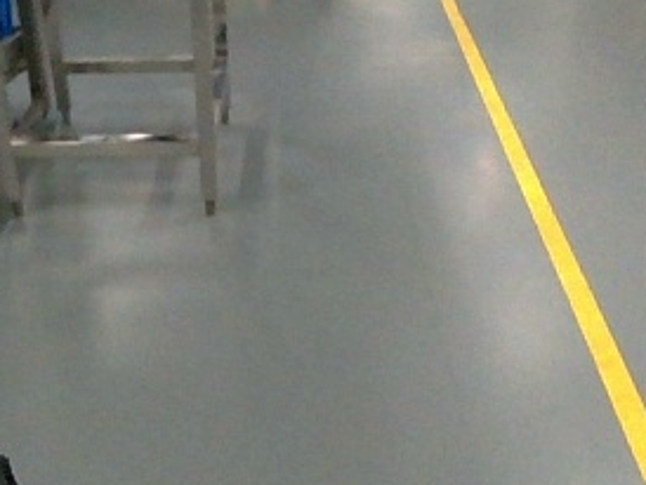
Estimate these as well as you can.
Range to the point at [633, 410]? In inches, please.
65.3in
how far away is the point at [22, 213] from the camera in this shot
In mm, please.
2284mm
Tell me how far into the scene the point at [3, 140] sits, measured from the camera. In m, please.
2.167m
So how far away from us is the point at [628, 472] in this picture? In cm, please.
152.6cm
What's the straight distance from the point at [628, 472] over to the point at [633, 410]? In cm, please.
16.1cm
